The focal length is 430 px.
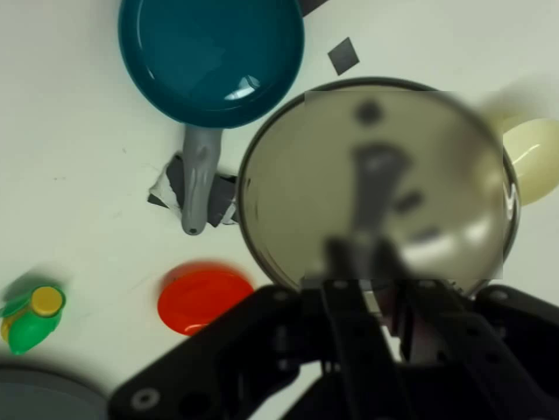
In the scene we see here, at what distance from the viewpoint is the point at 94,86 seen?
11.58 inches

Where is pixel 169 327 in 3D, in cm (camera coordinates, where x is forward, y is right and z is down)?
(43.8, -11.3, 12.0)

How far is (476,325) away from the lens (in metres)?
0.099

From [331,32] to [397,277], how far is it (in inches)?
8.41

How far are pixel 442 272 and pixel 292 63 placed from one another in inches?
7.49

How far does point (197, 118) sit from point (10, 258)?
8.70 inches

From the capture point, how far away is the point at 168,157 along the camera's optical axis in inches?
13.21

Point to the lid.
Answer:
[305,186]

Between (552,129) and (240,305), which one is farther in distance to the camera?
(552,129)

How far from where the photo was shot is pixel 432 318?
104 millimetres

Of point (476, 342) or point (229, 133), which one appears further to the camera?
point (229, 133)

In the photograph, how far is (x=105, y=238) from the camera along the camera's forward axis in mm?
375

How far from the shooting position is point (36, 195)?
1.114 feet

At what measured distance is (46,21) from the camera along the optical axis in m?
0.267

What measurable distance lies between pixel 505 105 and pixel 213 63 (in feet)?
0.764

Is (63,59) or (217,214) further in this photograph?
(217,214)

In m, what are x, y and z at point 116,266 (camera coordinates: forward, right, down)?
(0.396, -0.152, 0.052)

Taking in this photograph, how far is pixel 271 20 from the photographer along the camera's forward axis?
0.921 feet
